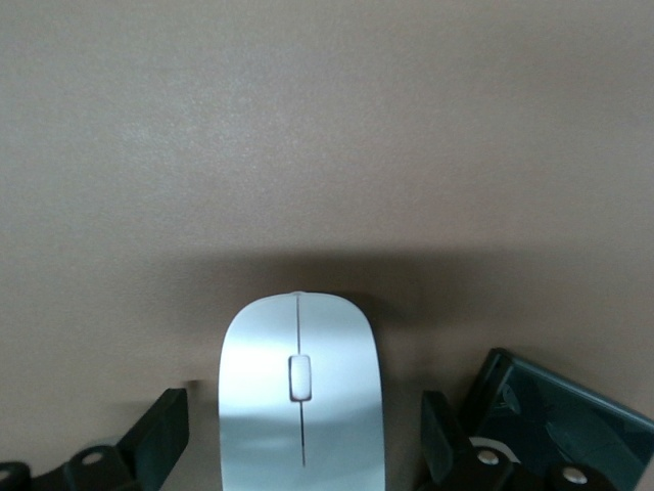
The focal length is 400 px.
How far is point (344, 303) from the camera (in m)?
0.142
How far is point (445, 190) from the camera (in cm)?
15.3
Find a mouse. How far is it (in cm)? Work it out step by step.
Pixel: (300, 418)
Endpoints: (218, 391), (380, 391)
Size in the image = 380 − 218 = 162 px
True size ≈ 5.5 cm
Depth = focal length × true size ÷ size in the image = 400 × 5.5 ÷ 162 = 13.6 cm
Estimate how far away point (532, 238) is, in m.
0.158
